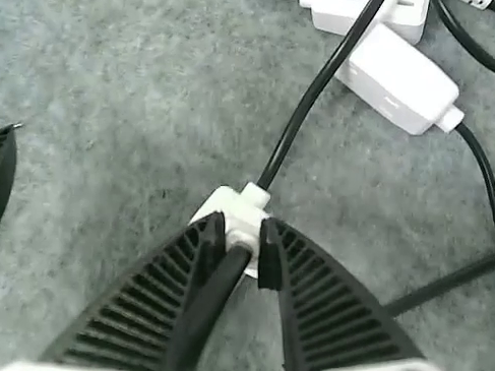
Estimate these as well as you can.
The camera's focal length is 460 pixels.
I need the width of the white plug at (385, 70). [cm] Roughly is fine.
3 centimetres or so.
